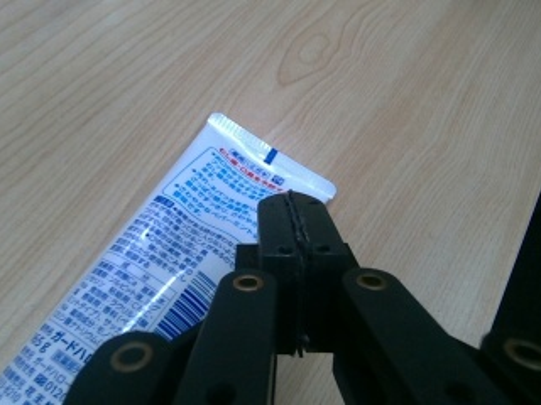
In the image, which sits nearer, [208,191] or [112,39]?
[208,191]

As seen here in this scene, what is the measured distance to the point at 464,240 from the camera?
163mm

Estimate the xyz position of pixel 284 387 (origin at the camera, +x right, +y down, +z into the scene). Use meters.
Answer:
(0.005, 0.064, 0.126)

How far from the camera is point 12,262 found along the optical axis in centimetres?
12.5

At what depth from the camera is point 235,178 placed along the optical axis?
0.143m

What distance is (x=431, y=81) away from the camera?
7.83 inches

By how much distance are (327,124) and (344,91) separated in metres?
0.023

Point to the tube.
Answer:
(169, 245)

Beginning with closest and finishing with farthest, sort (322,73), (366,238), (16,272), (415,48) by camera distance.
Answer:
1. (16,272)
2. (366,238)
3. (322,73)
4. (415,48)

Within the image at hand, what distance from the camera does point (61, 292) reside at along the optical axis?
0.405 ft

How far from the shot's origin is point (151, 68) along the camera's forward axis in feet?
0.555

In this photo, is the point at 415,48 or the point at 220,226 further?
the point at 415,48

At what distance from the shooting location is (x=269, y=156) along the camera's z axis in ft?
0.506

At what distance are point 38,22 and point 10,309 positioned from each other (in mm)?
134

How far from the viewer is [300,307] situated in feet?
0.260

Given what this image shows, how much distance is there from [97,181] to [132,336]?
99mm

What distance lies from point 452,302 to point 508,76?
0.459ft

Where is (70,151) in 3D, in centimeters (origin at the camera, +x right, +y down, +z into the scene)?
(-8.2, -2.1, 14.5)
